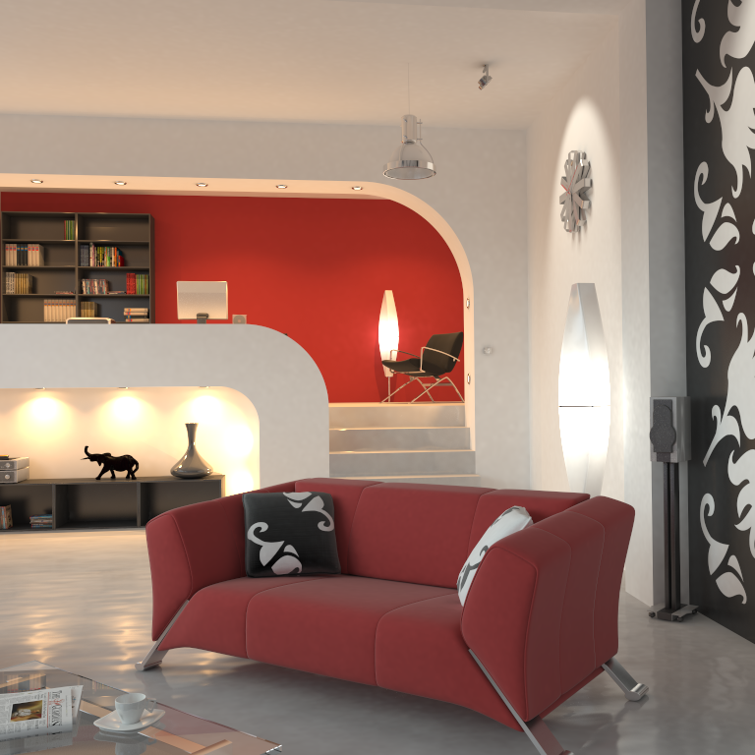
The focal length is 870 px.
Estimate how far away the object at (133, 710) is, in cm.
228.7
